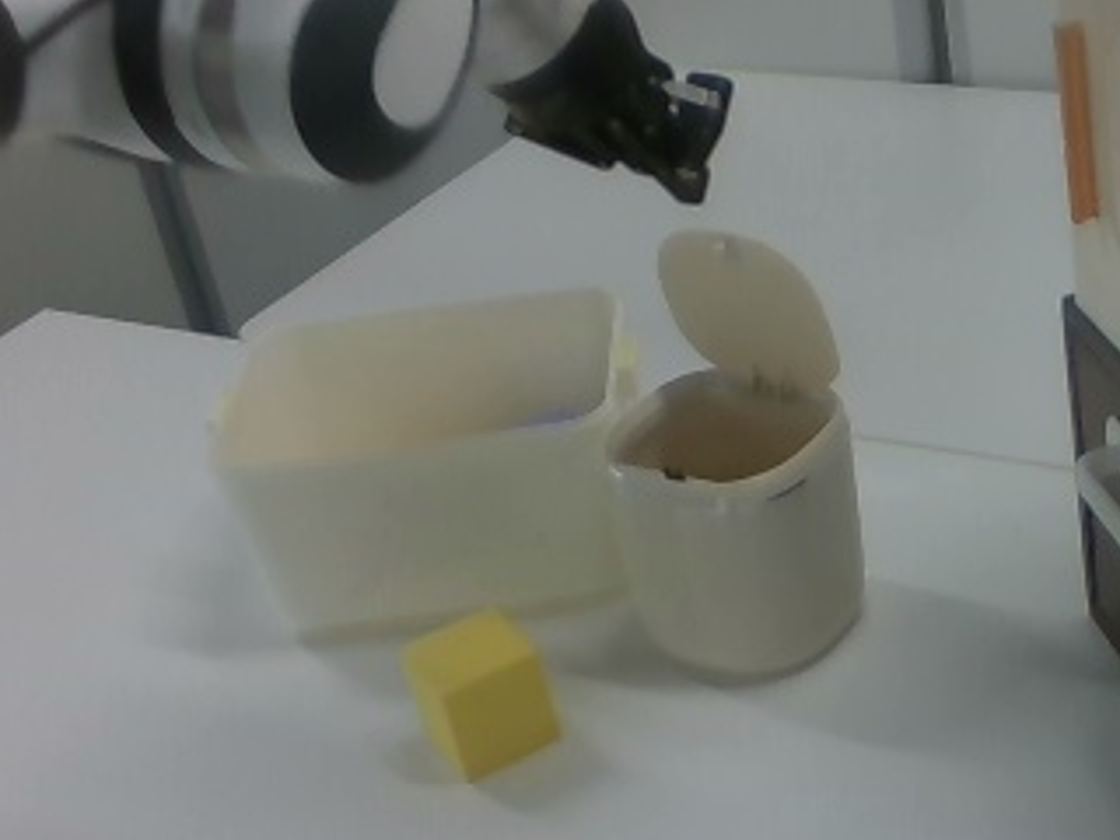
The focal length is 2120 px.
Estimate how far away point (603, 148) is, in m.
1.06
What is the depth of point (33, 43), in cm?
82.4
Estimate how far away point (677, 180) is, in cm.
109.6
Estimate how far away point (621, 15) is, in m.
0.98
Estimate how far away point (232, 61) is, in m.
0.82
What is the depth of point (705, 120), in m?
1.02
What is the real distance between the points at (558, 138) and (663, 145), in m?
0.06
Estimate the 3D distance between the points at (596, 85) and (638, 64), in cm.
2.7
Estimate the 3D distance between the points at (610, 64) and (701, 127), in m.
0.06
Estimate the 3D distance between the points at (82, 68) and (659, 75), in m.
0.27
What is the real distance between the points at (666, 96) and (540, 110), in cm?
6.3
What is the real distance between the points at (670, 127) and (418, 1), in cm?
26.2
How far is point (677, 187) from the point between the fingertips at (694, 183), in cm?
2.0
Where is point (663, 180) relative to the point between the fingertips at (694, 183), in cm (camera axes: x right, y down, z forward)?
-1.4, 0.2, -2.4
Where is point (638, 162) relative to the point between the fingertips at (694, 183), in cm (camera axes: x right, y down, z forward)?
-2.5, -0.3, -4.2
